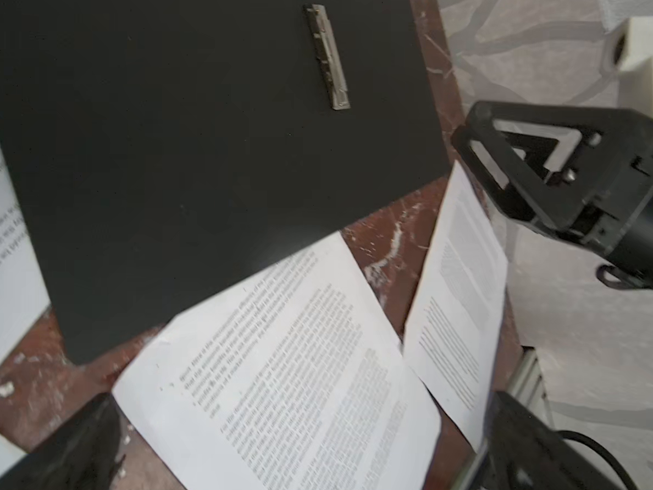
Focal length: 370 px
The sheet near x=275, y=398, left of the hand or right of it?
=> Left
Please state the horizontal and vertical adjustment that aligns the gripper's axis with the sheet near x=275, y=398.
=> 1.6 cm left, 15.1 cm down
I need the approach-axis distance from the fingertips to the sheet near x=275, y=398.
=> 11.9 cm
